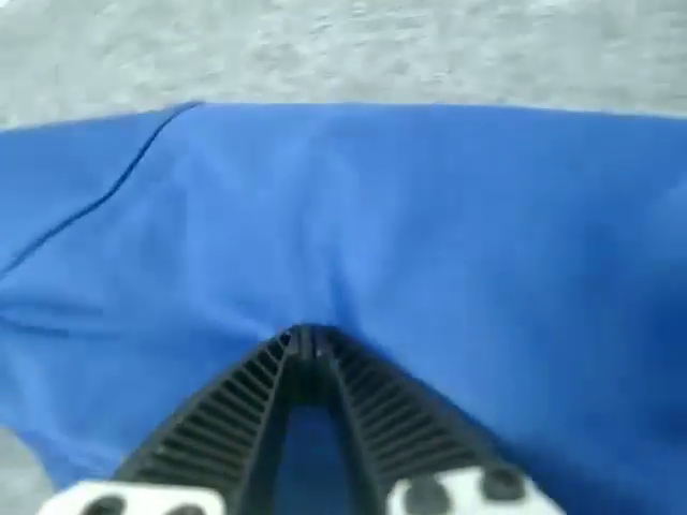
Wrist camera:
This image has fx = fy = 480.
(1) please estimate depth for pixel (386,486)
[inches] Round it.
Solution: 3 in.
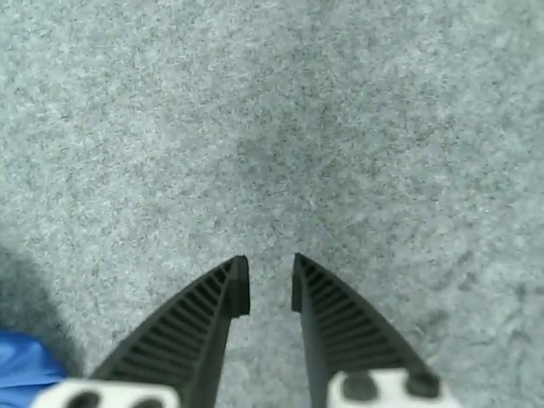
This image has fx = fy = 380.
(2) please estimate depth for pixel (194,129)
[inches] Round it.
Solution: 8 in.
